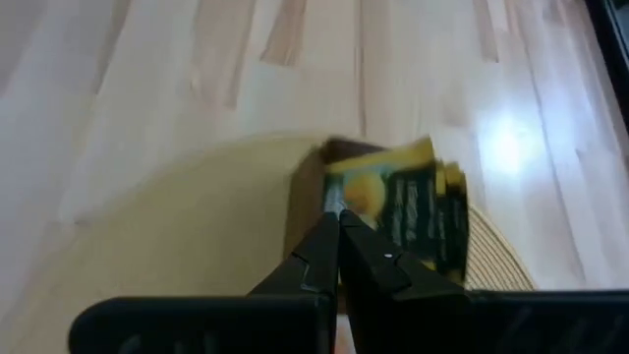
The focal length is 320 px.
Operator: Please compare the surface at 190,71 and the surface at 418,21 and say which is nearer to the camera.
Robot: The nearer one is the surface at 190,71.
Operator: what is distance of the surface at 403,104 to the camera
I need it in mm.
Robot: Around 285mm.
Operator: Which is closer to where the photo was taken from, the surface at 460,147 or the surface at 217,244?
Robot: The surface at 217,244 is nearer the lens.
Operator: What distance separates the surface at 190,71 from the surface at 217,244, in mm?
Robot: About 127mm.
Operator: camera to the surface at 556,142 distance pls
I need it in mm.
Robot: I'd estimate 335mm.
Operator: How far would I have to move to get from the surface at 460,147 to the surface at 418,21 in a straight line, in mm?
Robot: It's about 141mm.
